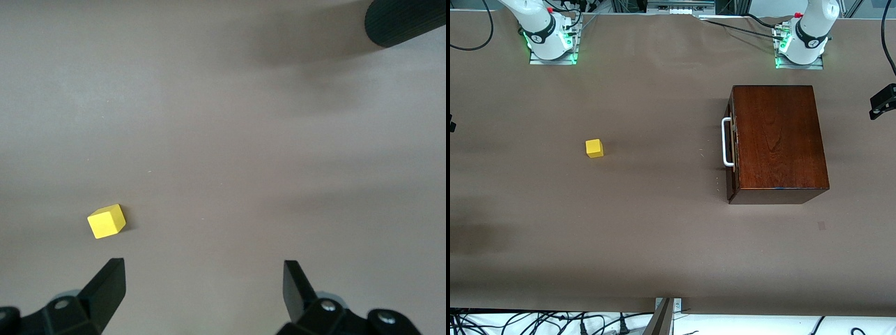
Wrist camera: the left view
How far must I translate sideways so my jaws align with the block seen at (106, 221)?
(A) 8.6in left
(B) 8.6in right
A
How far forward along the gripper's axis does the block seen at (106, 221) sit relative to the gripper's fingertips?
(A) 14.1in
(B) 23.1in
(C) 8.7in
A
